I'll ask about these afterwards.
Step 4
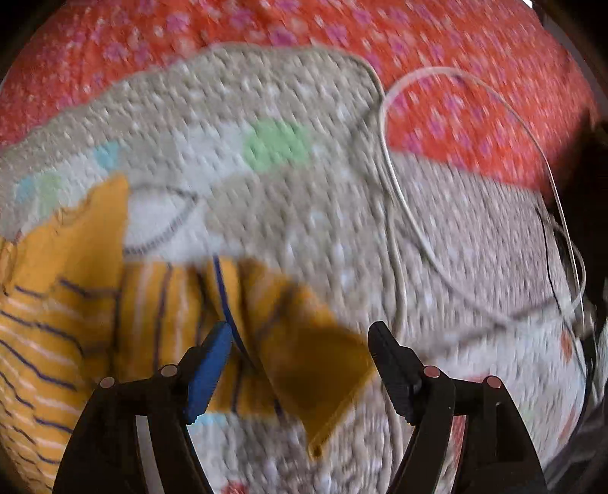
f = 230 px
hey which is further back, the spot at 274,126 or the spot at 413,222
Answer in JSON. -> {"value": "spot at 274,126"}
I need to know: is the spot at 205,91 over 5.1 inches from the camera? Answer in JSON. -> {"value": true}
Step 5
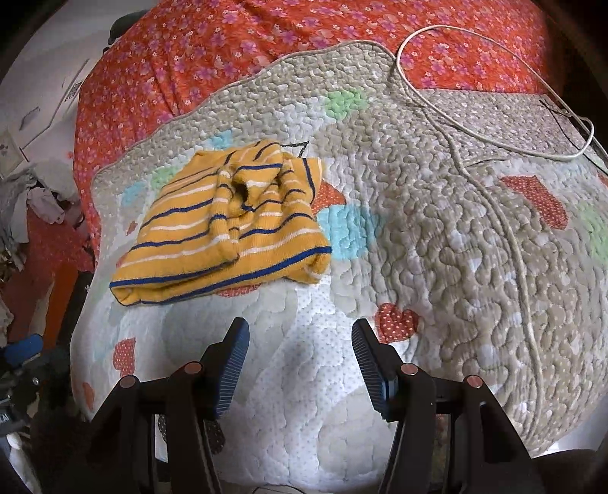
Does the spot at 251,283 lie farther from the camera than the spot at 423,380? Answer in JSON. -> {"value": true}
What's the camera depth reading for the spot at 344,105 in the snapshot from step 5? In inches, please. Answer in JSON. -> {"value_in": 13.5}
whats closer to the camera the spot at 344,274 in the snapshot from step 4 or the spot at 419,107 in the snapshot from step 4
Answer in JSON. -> {"value": "spot at 344,274 in the snapshot from step 4"}
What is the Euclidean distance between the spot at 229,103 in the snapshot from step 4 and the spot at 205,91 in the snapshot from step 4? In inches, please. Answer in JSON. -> {"value_in": 1.4}
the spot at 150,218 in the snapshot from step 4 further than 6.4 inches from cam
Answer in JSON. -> {"value": true}
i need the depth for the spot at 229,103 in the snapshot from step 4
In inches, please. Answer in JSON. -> {"value_in": 8.4}
